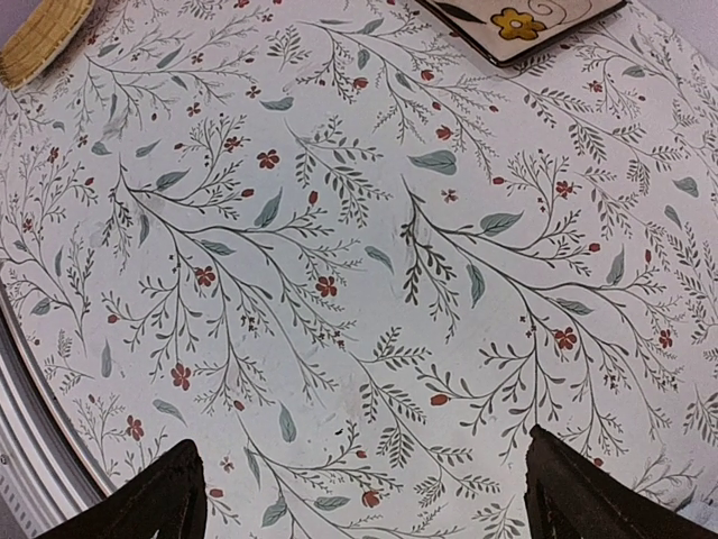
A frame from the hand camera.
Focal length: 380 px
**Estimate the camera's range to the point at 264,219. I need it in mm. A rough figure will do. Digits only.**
259

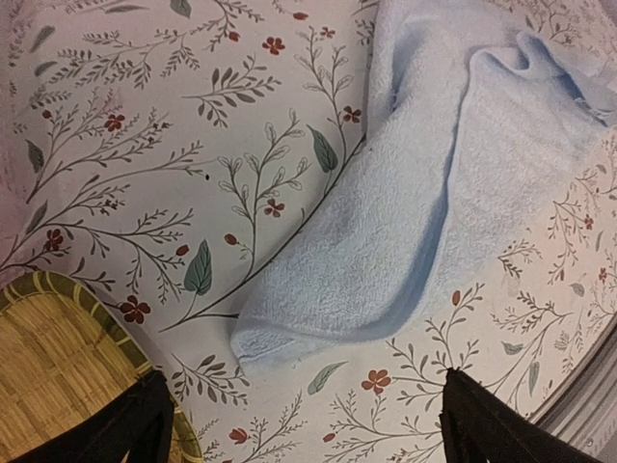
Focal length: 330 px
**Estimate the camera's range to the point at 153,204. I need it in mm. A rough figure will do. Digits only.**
191

